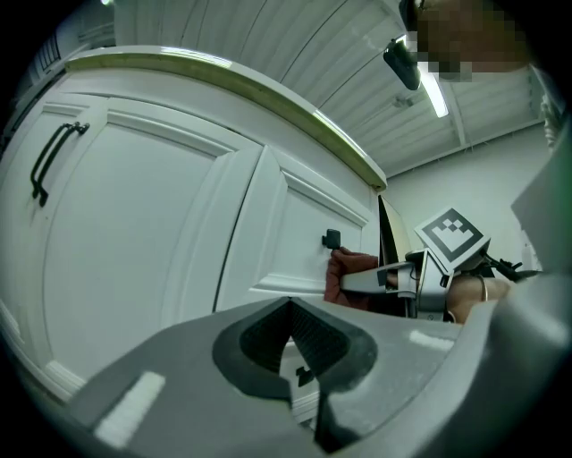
Seen from the camera, the cloth at column 334, row 280 lies at a depth of 18.8 centimetres.
The surface at column 203, row 120 lies at roughly 14.0 centimetres from the camera.
The 3D distance between the surface at column 256, row 278 and the surface at column 399, row 156 comes to 322.1 centimetres.
Of the two, the surface at column 399, row 156 and the surface at column 334, row 190, the farther is the surface at column 399, row 156.
The surface at column 261, row 194 sits 16.5 centimetres from the camera.
